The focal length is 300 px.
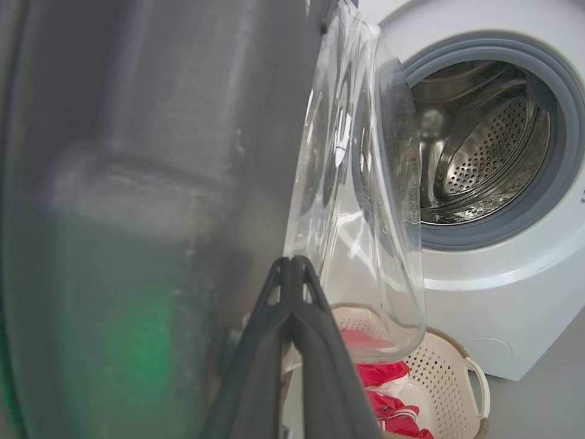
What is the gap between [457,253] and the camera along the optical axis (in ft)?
1.716

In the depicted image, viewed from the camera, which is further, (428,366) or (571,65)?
(428,366)

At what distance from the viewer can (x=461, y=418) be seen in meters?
0.480

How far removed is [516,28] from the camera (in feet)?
1.133

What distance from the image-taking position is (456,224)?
52.2cm

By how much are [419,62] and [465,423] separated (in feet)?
1.789

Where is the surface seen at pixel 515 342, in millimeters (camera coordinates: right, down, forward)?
(428, 238, 565)

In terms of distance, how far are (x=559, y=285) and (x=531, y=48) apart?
1.242 feet

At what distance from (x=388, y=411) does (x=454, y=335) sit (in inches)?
8.49

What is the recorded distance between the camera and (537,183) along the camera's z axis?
44.5cm

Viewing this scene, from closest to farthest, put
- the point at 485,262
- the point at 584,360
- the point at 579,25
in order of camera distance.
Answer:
the point at 579,25 → the point at 485,262 → the point at 584,360

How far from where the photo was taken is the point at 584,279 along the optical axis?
0.467m

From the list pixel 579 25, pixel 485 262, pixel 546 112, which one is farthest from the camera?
pixel 485 262

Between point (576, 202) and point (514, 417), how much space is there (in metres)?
0.435

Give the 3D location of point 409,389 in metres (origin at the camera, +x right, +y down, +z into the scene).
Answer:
(0.231, 0.338, 0.596)

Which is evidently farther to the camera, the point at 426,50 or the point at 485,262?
the point at 485,262

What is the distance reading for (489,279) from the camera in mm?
523

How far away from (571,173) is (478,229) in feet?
0.496

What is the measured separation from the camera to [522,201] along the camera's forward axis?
46.7 centimetres

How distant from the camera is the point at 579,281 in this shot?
0.470 metres

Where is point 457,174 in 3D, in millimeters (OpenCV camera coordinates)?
(410, -111, 736)

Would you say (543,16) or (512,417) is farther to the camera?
(512,417)

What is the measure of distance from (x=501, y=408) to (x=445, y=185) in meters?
0.497
